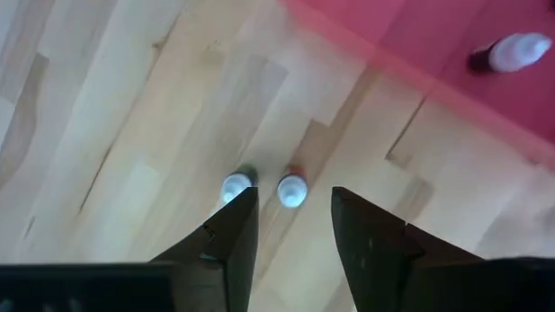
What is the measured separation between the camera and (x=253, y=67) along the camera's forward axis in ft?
0.672

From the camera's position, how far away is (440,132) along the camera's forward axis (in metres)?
0.198

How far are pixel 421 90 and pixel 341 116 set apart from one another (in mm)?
55

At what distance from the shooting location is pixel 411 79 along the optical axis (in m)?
0.195

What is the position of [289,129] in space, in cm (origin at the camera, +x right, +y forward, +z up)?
(0.8, 20.9, 1.9)

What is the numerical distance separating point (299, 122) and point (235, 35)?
0.075 metres

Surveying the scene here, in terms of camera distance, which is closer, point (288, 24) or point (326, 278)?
point (288, 24)

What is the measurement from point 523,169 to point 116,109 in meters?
0.291

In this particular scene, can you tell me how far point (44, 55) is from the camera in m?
0.218

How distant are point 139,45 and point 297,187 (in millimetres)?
154

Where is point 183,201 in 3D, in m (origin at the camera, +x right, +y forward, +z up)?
(-0.072, 0.225, -0.035)

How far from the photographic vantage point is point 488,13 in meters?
0.184

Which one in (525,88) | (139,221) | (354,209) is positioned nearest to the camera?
(354,209)

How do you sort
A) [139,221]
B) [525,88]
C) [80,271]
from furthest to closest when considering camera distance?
1. [139,221]
2. [525,88]
3. [80,271]

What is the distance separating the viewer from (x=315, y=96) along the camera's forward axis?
203 millimetres

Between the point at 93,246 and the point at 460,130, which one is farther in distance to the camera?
the point at 93,246

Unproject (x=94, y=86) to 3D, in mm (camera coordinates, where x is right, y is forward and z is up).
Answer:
(-139, 218, 53)

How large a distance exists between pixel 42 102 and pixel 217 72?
0.143 meters

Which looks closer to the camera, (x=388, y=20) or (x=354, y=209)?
(x=354, y=209)

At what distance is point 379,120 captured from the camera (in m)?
0.201

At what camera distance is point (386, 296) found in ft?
0.221

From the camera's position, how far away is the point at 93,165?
0.228 meters

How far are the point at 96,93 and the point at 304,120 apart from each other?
0.159 m
